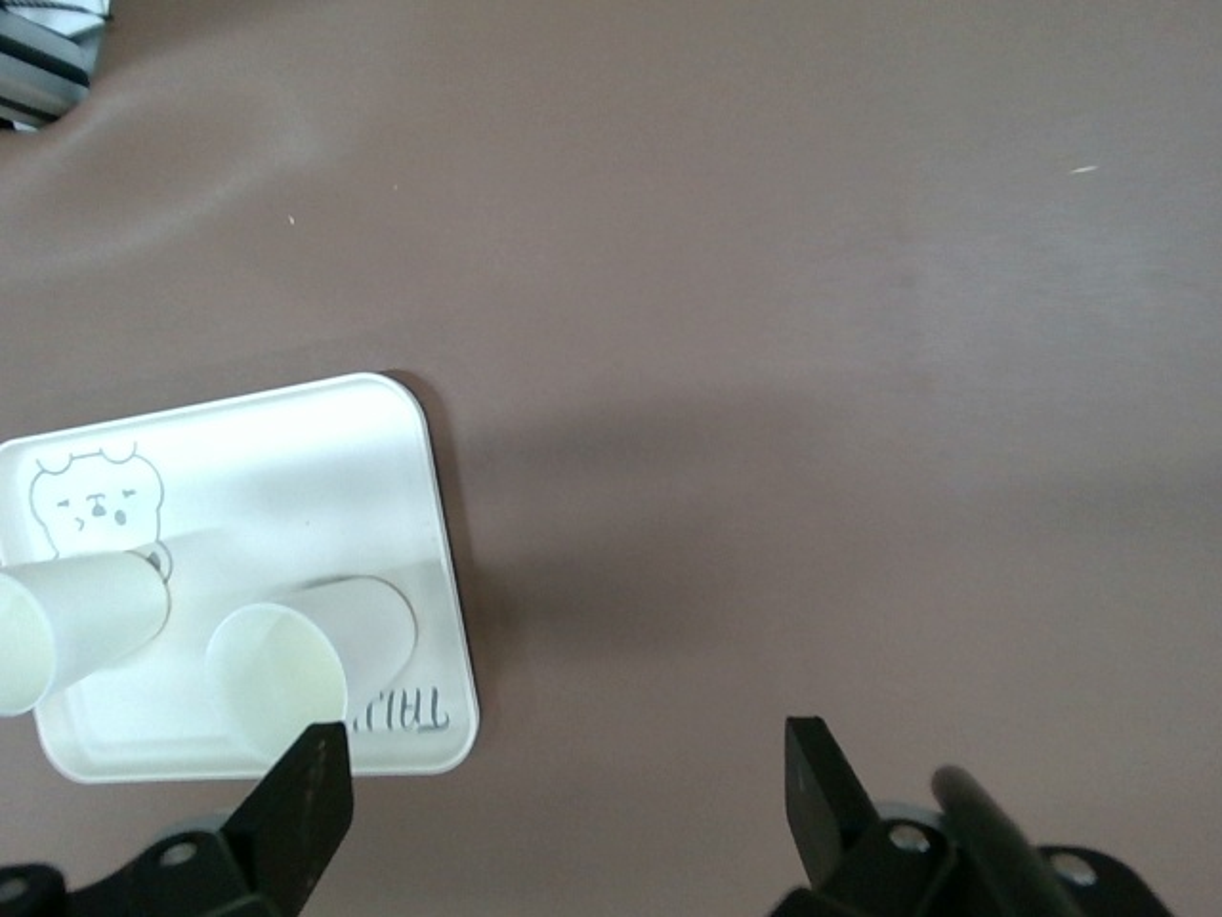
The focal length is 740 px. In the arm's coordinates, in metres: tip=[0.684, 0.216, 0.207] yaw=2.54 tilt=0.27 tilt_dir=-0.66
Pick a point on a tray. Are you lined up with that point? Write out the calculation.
Tray: pixel (264, 495)
Where the gripper would land: (701, 539)
Offset right in the picture ≈ -0.249 m
Offset up in the picture ≈ 0.017 m
Picture right, in the arm's axes = (cos(yaw), sin(yaw)) = (cos(2.54), sin(2.54)) = (-0.824, 0.566)
Picture up, in the arm's axes = (-sin(yaw), cos(yaw)) = (-0.566, -0.824)
Move = offset right × picture right + offset up × picture up = -0.249 × (-0.824, 0.566) + 0.017 × (-0.566, -0.824) = (0.196, -0.155) m
Goal = tip + move = (0.684, 0.216) + (0.196, -0.155) = (0.880, 0.061) m
Distance to move = √(0.196² + (-0.155)²) = 0.250 m
Lined up (within 0.02 m)? 0.250 ≥ 0.02, so no
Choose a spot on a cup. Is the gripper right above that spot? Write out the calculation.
Cup: pixel (298, 660)
Where the gripper would land: (701, 539)
Offset right in the picture ≈ -0.189 m
Offset up in the picture ≈ -0.055 m
Picture right, in the arm's axes = (cos(yaw), sin(yaw)) = (cos(2.54), sin(2.54)) = (-0.824, 0.566)
Picture up, in the arm's axes = (-sin(yaw), cos(yaw)) = (-0.566, -0.824)
Move = offset right × picture right + offset up × picture up = -0.189 × (-0.824, 0.566) + (-0.055) × (-0.566, -0.824) = (0.187, -0.062) m
Goal = tip + move = (0.684, 0.216) + (0.187, -0.062) = (0.871, 0.154) m
Distance to move = √(0.187² + (-0.062)²) = 0.197 m
Lined up (within 0.02 m)? 0.197 ≥ 0.02, so no
